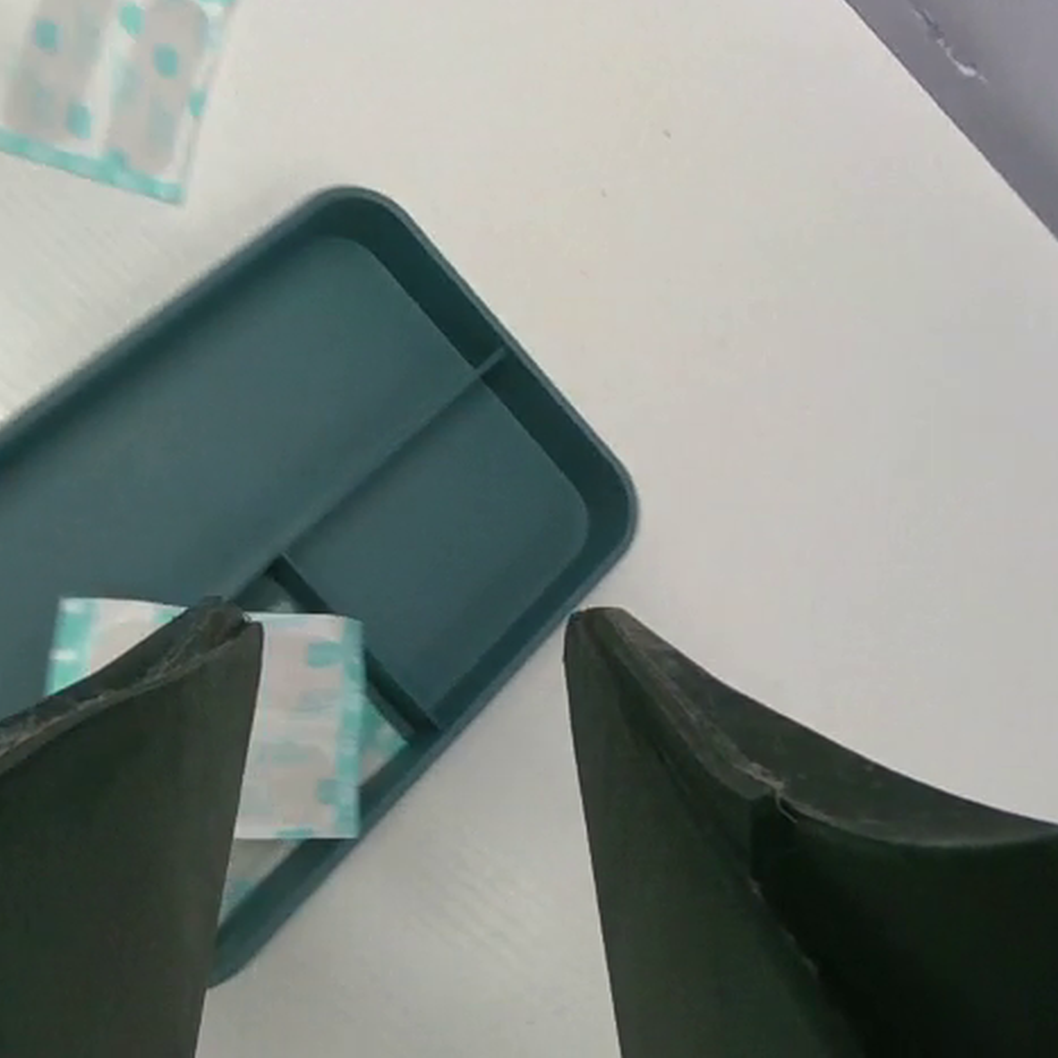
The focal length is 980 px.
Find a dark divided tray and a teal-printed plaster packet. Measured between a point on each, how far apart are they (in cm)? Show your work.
Dark divided tray: pixel (318, 451), depth ≈ 32.8 cm
Teal-printed plaster packet: pixel (105, 105), depth ≈ 32.6 cm
Gap across the image ≈ 13.6 cm
Depth gap = 32.8 − 32.6 = 0.2 cm
Straight-line distance = √(gap across the image² + depth gap²) = √(13.6² + 0.2²) = 13.6 cm
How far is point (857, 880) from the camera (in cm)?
5.6
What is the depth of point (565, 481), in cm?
35.7
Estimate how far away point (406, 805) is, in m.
0.32
